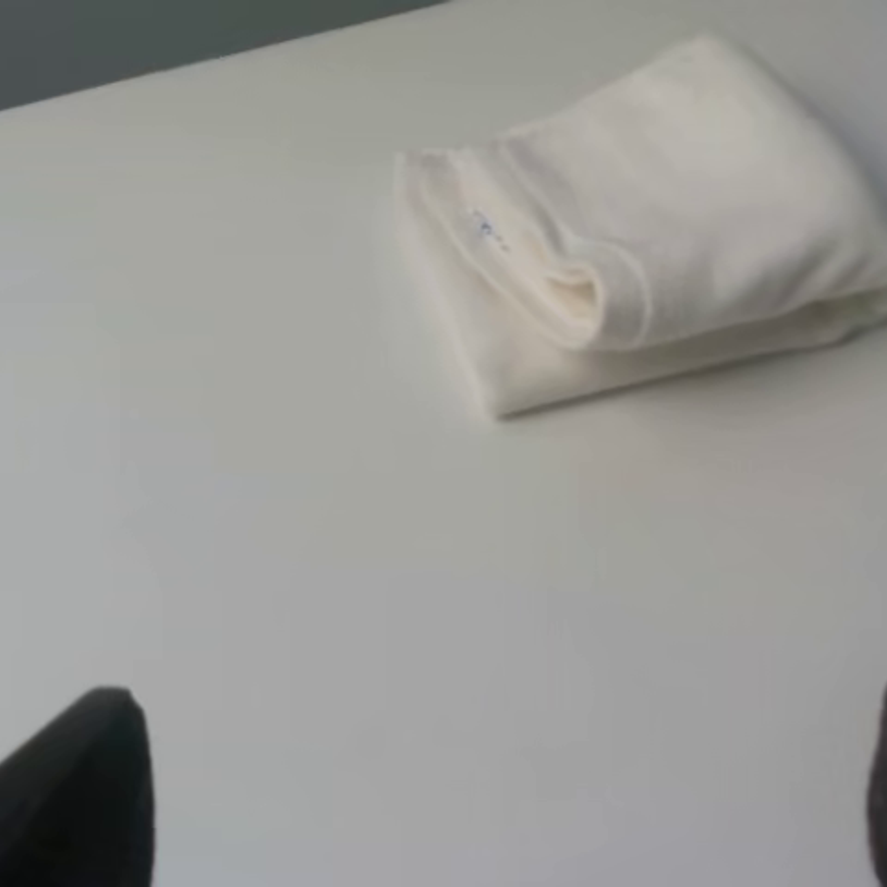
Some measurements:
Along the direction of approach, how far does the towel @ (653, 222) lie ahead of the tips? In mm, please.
About 397mm

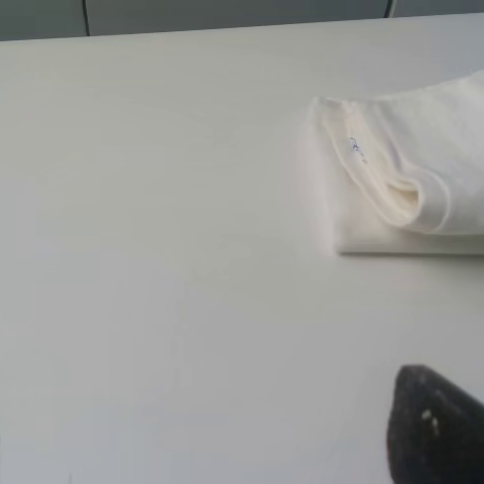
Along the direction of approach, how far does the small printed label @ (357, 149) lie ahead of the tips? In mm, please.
About 399mm

